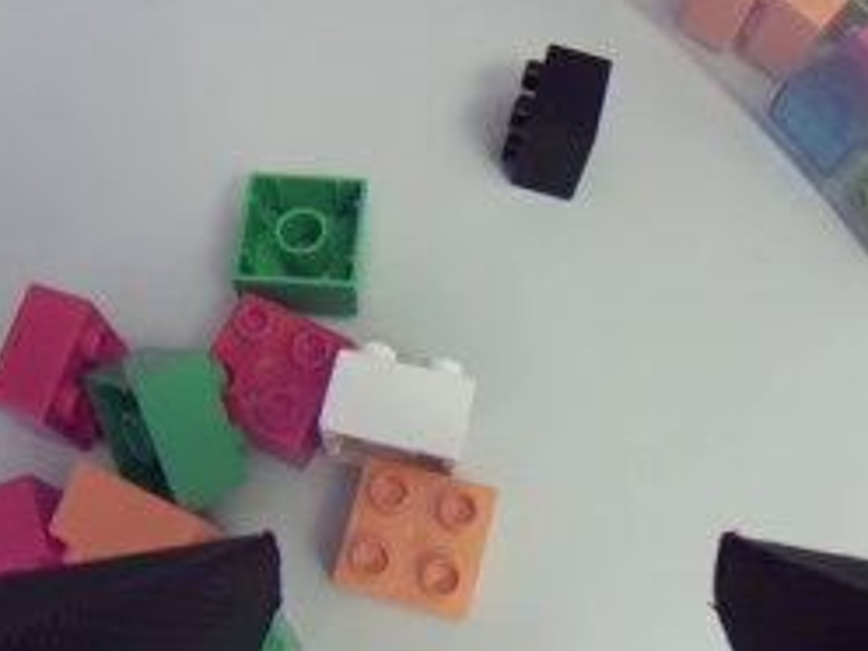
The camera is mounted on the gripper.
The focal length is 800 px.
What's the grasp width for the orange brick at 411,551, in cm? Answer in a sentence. In reality, the orange brick at 411,551 is 3 cm wide.
